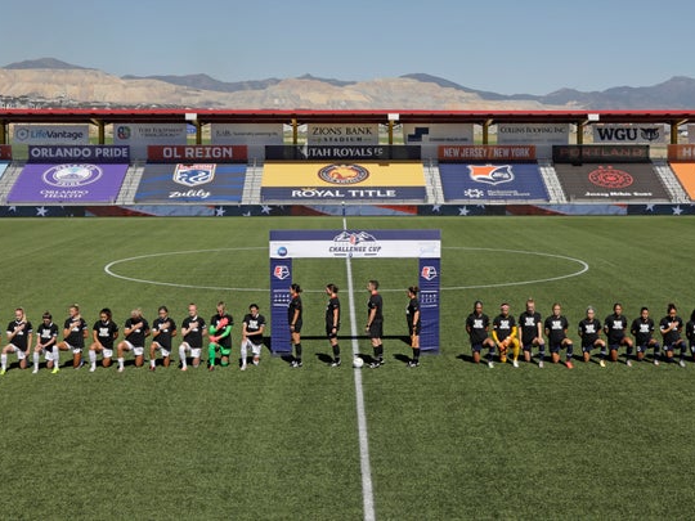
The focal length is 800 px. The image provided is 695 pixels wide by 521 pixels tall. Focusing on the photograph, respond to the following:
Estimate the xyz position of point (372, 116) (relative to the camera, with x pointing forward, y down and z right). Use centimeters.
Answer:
(6715, -1207, 211)

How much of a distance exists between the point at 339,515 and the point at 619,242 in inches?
1354

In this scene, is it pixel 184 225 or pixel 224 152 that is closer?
pixel 184 225

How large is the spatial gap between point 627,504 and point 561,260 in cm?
2466

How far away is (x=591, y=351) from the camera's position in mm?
18740

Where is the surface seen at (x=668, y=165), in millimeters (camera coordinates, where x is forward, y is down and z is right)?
(69362, -8330, 28075)

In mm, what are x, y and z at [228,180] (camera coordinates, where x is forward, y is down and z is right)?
(66958, -6625, -9871)

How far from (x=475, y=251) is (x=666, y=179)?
36652mm

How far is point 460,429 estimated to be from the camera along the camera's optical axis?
13464 millimetres

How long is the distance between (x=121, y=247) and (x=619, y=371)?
93.7 feet

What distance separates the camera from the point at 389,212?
60.7m

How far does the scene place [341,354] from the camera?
61.6 ft

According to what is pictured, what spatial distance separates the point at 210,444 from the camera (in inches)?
506

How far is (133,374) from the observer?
677 inches

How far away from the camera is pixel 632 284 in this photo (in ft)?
91.2

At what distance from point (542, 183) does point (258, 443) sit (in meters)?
57.2

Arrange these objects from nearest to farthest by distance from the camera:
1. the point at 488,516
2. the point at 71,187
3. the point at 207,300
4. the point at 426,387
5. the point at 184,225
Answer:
the point at 488,516
the point at 426,387
the point at 207,300
the point at 184,225
the point at 71,187

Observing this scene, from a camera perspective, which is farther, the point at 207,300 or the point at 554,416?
the point at 207,300

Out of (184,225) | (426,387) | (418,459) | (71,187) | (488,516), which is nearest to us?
(488,516)

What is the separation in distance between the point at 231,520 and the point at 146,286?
18892 millimetres

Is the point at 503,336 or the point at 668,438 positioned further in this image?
the point at 503,336

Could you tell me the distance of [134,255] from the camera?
1446 inches

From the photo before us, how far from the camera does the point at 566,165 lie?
228ft
